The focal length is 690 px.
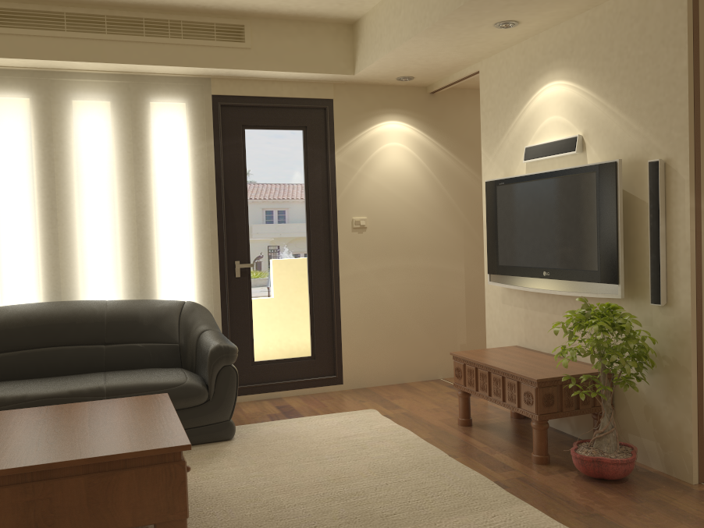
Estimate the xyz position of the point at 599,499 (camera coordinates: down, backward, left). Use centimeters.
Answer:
(115, -337, -121)

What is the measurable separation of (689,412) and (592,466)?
557 mm

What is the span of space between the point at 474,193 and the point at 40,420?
419 cm

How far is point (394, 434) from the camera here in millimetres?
4550

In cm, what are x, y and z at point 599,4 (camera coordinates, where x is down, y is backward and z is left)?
(-149, -397, -142)

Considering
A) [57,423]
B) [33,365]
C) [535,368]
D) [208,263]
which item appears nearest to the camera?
[57,423]

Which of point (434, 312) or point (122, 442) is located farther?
point (434, 312)

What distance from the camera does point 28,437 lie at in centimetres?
307

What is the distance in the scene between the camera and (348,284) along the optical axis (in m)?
5.90

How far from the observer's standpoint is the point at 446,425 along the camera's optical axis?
4.74m

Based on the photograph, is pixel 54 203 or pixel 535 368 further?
pixel 54 203

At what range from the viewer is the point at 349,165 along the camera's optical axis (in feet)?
19.3

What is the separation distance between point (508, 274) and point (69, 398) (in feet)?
9.70

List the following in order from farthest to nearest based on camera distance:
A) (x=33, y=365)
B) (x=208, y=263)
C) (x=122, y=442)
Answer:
(x=208, y=263) → (x=33, y=365) → (x=122, y=442)

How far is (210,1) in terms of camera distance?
16.0 feet

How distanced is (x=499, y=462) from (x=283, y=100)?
331cm

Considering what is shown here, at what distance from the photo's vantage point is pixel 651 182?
143 inches

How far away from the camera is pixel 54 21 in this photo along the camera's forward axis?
4771 millimetres

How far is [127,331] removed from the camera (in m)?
4.87

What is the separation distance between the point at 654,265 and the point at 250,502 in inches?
95.1

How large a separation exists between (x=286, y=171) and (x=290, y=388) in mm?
1801

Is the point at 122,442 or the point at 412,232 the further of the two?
the point at 412,232

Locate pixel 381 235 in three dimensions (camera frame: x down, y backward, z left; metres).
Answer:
(-0.25, -5.99, -0.25)
